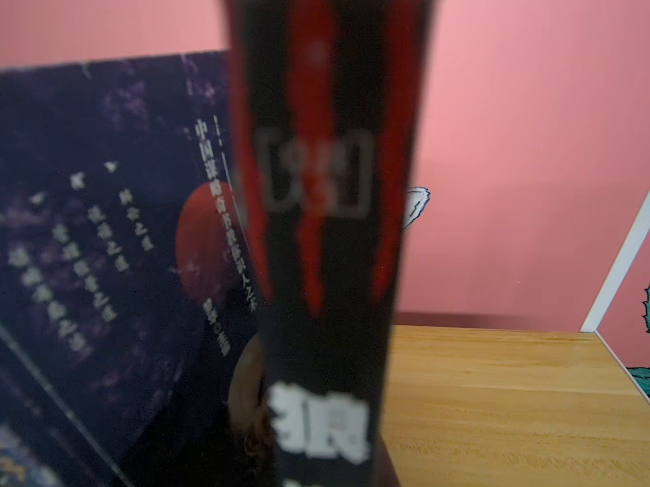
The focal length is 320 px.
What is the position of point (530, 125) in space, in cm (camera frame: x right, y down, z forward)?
(20.8, -11.2, 33.1)

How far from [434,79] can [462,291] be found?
246mm

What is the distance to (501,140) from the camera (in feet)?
1.120

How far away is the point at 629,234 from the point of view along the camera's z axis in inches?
9.08

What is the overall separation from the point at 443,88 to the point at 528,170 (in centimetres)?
12.6

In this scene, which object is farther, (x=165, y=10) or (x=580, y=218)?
(x=580, y=218)

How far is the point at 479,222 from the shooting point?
1.260 ft

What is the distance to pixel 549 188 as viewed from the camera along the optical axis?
35.7 cm

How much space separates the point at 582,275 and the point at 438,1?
335mm

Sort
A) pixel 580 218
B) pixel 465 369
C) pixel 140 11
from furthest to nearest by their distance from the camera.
pixel 580 218
pixel 140 11
pixel 465 369

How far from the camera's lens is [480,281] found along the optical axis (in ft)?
1.371

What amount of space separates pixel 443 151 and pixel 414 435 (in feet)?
0.863

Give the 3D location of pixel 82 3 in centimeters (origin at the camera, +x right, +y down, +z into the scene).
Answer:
(-24.4, -22.5, 32.6)

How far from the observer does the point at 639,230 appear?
22.8cm

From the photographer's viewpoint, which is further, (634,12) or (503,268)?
(503,268)

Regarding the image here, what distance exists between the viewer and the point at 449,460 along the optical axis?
0.196 metres

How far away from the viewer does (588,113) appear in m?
0.321
